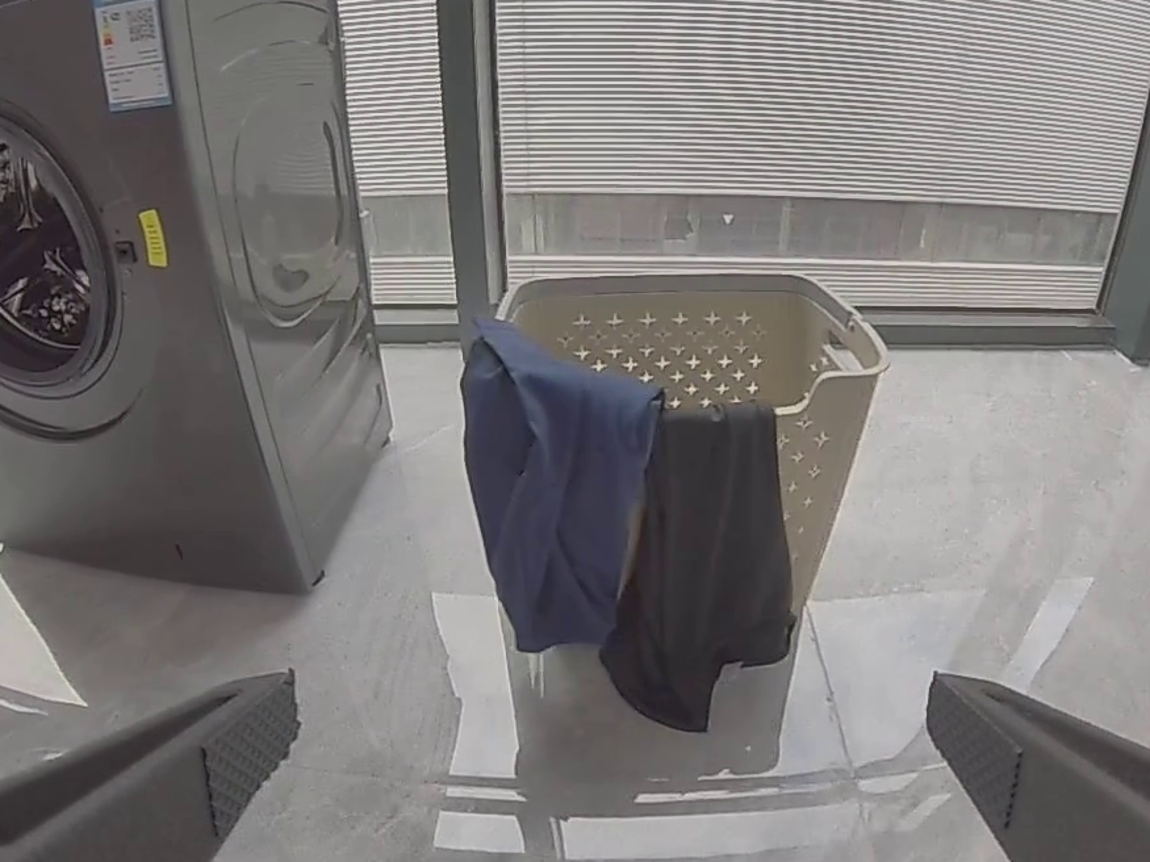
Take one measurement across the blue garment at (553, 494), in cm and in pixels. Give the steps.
Real size: about 14.6 cm
Opposite edges: (468, 476), (631, 512)
Size in pixels = sqrt((631 - 468)^2 + (512 - 476)^2) = 167 px
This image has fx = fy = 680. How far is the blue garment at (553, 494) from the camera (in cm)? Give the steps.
Distance from the camera = focal length * real size / size in pixels = 680 * 14.6 / 167 = 59.4 cm
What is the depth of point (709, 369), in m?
0.86
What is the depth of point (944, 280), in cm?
144.3
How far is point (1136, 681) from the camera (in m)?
0.63
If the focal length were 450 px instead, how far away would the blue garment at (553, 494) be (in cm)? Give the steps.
Distance from the camera = focal length * real size / size in pixels = 450 * 14.6 / 167 = 39.3 cm
